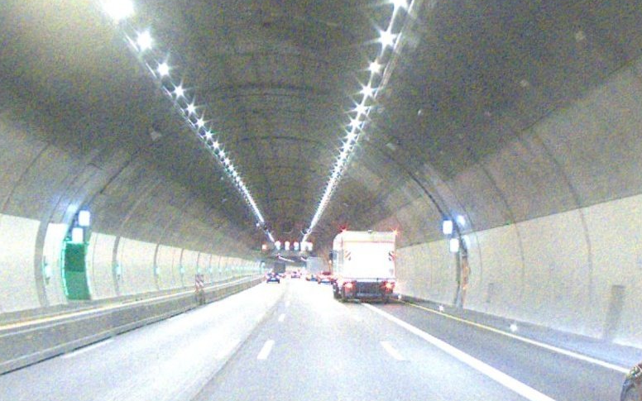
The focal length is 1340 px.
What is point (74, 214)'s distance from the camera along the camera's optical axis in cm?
5445

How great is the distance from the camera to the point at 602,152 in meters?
28.3

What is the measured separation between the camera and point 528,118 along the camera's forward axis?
32.3 meters

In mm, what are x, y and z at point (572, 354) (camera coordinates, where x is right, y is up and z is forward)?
(5020, -2930, 26515)

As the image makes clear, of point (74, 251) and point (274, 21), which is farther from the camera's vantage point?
point (74, 251)

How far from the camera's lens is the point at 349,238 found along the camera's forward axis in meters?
64.3

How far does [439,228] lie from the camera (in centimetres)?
6430

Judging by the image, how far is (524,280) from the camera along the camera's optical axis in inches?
1680

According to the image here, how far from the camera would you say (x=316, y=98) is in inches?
2047

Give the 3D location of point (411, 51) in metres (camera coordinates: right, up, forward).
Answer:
(2.40, 3.75, 35.47)

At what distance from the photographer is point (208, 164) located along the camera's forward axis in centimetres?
7593

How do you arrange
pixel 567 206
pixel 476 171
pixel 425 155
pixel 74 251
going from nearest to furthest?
pixel 567 206
pixel 476 171
pixel 425 155
pixel 74 251

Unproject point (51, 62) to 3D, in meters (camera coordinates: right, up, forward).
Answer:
(-6.93, 3.38, 34.75)

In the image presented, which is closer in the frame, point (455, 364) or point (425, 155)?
point (455, 364)

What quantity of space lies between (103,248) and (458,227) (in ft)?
58.7

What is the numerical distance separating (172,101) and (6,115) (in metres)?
13.0

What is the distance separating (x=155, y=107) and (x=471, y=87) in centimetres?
1761

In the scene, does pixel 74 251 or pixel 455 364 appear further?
pixel 74 251

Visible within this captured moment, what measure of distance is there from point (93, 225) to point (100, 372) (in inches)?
1628

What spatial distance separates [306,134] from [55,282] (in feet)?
58.5

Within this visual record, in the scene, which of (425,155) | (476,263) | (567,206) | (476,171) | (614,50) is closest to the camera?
(614,50)

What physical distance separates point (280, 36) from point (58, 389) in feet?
78.4

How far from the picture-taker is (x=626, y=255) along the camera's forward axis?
2913cm
